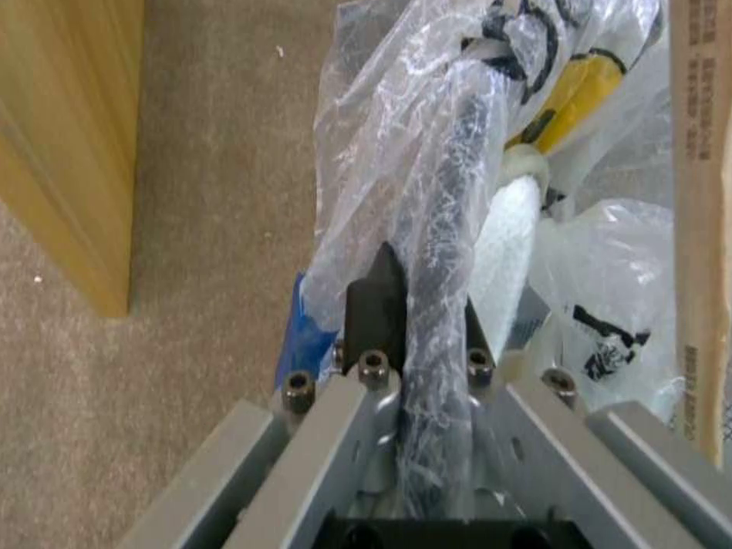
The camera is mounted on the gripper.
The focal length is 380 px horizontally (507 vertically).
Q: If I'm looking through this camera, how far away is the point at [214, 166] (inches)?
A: 17.5
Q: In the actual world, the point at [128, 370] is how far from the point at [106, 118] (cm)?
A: 17.4
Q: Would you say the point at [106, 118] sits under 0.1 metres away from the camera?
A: No.
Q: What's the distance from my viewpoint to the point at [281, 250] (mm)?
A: 431
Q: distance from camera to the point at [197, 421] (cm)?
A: 35.5
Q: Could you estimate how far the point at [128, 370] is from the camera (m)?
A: 0.354
